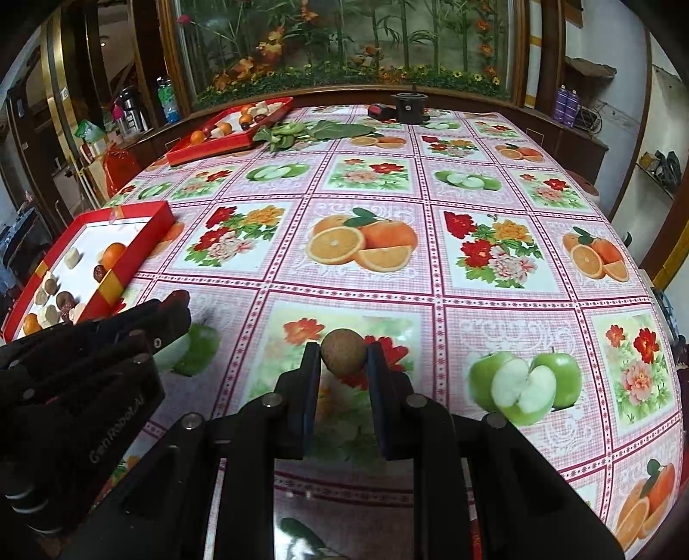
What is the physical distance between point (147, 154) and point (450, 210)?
1.64 meters

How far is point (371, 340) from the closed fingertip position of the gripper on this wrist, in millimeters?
31

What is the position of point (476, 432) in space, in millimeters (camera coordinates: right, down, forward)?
(40, 44, 63)

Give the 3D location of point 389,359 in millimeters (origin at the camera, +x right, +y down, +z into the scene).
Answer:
(28, 43, 146)

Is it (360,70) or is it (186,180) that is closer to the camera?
(186,180)

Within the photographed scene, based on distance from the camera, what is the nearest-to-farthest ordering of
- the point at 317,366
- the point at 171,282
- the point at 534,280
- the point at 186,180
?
the point at 317,366
the point at 534,280
the point at 171,282
the point at 186,180

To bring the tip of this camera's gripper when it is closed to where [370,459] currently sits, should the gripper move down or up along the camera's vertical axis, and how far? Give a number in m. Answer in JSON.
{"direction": "down", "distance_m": 0.049}

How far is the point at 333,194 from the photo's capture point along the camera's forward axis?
10.37 inches

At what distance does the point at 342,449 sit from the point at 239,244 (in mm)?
185

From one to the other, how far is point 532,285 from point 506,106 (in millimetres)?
1289

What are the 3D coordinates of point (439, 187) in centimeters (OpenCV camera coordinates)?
(10.8, -10.7, 26.5)

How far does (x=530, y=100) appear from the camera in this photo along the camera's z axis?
0.91m

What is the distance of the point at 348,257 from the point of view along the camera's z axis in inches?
7.95

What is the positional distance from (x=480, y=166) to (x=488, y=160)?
0.03 meters

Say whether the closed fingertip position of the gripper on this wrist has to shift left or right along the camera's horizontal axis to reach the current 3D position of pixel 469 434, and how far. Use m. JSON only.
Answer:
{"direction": "right", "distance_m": 0.037}

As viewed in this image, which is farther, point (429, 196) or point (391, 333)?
point (429, 196)

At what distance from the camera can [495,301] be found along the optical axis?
16.3cm

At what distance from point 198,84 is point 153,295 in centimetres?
154.1

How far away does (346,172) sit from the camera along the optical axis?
11.67 inches

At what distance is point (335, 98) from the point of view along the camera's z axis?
1009 millimetres

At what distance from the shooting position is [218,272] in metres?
0.20

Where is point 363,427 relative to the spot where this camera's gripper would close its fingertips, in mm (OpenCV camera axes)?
(10, 37, -8)

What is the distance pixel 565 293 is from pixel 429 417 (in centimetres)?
18.1

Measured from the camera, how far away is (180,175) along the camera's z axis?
1.225 feet

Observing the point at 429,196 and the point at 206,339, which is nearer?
the point at 206,339

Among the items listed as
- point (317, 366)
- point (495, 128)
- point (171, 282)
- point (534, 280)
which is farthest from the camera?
point (495, 128)

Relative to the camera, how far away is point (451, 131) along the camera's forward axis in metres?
0.40
